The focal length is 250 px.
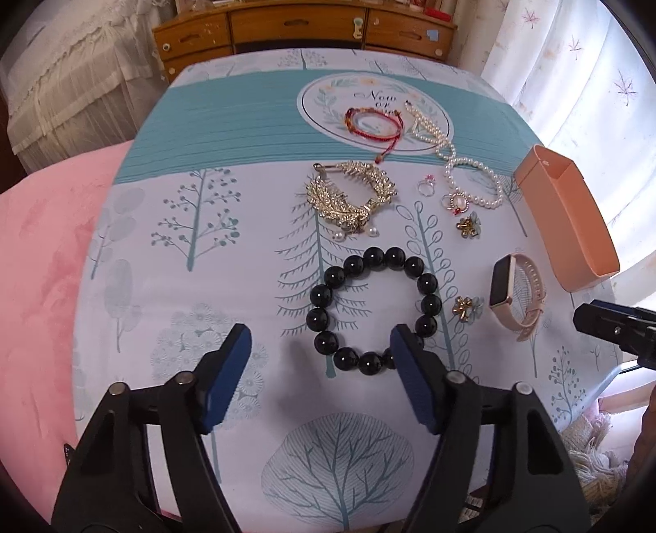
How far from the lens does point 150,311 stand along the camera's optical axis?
0.158 meters

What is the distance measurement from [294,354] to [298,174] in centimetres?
14.9

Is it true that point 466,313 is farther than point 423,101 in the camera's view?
No

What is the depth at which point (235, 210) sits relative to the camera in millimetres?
196

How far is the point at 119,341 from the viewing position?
14.5 cm

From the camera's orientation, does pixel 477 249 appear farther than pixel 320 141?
No

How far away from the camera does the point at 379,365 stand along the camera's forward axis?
140mm

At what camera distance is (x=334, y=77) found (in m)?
0.303

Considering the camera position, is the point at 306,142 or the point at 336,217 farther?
the point at 306,142

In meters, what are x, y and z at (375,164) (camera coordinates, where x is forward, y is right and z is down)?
(0.223, 0.051, -0.088)

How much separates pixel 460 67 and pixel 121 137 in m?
1.517

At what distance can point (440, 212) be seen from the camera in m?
0.202

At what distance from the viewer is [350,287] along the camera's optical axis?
0.565 ft

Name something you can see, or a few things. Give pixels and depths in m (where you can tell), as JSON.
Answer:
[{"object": "tree-print tablecloth", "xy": [184, 254], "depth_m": 0.178}, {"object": "gold leaf bracelet", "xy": [352, 197]}, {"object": "red cord bracelet", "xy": [375, 121]}, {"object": "empty orange tray", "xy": [570, 221]}, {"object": "ring", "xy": [426, 187]}, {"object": "pink watch", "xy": [516, 295], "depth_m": 0.170}]

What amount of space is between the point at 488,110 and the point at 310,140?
1.107 ft

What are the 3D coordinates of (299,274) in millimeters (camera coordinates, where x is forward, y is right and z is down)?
(174, -15, 11)

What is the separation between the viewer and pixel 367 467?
119mm

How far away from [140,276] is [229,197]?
102 mm
